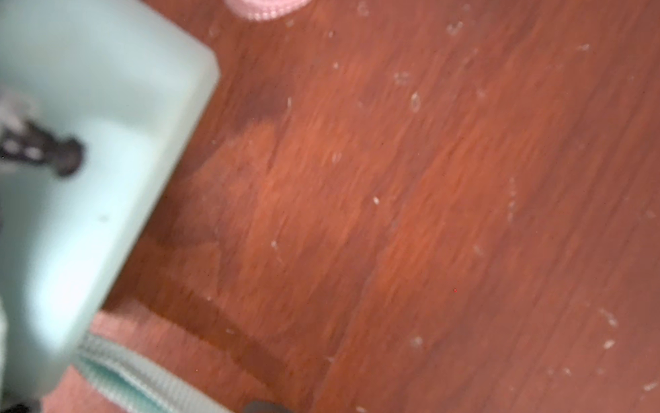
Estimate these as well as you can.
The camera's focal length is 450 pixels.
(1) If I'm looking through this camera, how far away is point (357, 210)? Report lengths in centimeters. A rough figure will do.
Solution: 9 centimeters
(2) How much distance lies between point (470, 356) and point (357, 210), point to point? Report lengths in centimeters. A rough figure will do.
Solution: 4 centimeters
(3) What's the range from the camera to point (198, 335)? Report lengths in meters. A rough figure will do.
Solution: 0.09 meters
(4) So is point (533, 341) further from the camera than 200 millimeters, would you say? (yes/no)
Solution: No
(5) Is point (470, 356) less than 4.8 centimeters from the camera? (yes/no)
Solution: No
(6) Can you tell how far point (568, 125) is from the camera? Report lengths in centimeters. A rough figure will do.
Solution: 9 centimeters
